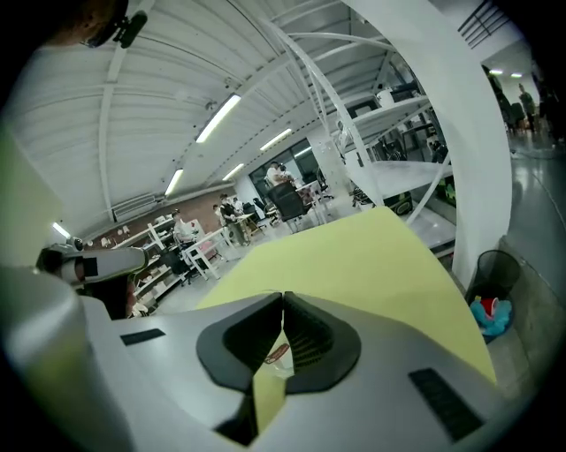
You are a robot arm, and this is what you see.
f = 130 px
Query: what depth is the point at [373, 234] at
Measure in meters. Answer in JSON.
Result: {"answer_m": 0.306}
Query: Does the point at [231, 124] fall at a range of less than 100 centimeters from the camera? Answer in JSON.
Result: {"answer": false}
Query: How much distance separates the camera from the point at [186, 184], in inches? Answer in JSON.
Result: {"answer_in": 161.8}
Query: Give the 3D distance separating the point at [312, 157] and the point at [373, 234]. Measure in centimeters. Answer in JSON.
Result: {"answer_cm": 506.8}
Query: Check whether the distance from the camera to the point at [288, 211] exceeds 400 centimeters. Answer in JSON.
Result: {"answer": false}
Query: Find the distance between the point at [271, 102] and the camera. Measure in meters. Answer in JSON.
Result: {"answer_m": 2.431}
